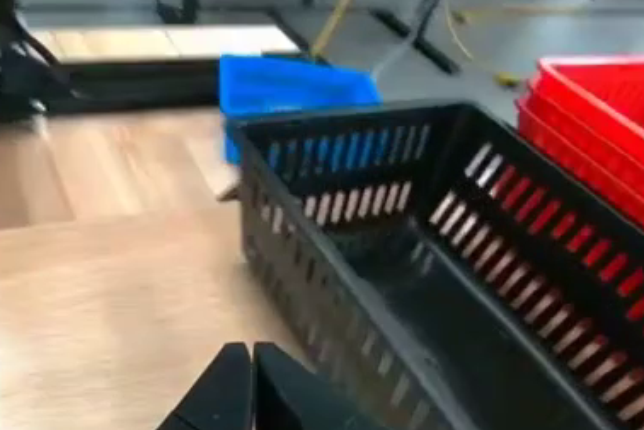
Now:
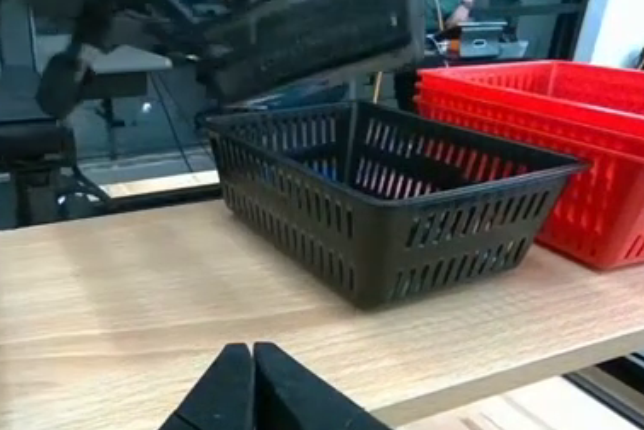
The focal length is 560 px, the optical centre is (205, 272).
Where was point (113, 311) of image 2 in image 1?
out of view
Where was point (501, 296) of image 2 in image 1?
out of view
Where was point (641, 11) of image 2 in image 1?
out of view
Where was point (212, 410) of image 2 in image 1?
on the gripper
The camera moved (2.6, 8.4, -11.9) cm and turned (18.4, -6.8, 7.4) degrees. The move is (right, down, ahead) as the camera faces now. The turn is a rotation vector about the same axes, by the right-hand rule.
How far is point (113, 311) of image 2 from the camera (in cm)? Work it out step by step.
Same point in image 1: out of view, so can't triangulate
Estimated depth ≈ 23.3 cm
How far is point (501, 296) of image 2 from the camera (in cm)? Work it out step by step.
Same point in image 1: out of view, so can't triangulate
Estimated depth ≈ 23.9 cm
